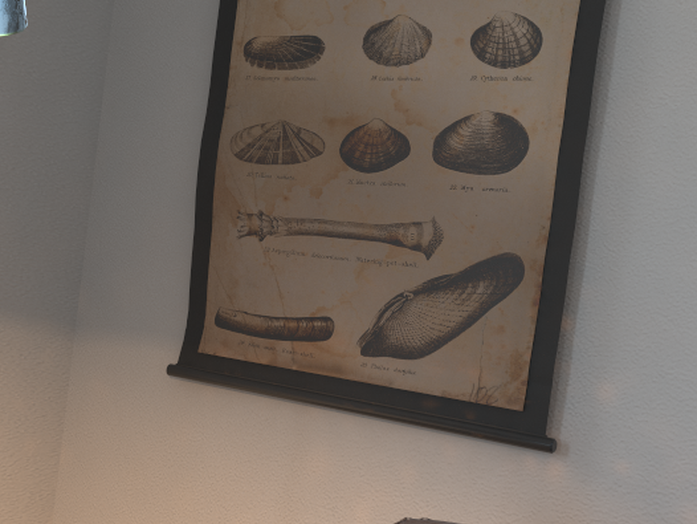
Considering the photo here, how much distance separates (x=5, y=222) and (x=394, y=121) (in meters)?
0.80

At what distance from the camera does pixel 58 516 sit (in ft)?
8.00

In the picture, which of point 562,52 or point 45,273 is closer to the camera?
point 562,52

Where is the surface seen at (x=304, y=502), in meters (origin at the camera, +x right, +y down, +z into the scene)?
(-0.08, 0.44, 2.12)

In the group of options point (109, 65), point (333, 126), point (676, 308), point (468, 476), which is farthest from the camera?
point (109, 65)

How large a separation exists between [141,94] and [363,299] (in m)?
0.71

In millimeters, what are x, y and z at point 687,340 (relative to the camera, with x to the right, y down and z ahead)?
(497, 117, 1789)

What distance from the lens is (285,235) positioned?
2141 mm

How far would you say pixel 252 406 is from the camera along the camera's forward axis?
219cm

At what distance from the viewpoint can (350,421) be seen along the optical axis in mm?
2079

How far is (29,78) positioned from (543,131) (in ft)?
3.35

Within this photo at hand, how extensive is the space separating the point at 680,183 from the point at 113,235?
115 cm

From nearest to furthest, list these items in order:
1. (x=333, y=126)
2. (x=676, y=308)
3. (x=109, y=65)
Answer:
(x=676, y=308), (x=333, y=126), (x=109, y=65)

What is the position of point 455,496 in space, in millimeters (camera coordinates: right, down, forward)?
(177, 390, 1962)

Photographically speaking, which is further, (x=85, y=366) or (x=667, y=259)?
(x=85, y=366)

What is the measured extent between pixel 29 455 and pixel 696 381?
4.37ft

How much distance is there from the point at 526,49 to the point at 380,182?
1.06 ft

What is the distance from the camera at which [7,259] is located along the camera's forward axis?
7.48ft

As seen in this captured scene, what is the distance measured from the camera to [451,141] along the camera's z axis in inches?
77.8

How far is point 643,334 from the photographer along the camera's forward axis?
5.98ft

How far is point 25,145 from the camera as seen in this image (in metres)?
2.29

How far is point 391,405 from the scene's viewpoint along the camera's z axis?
200 cm

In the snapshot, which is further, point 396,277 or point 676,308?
point 396,277
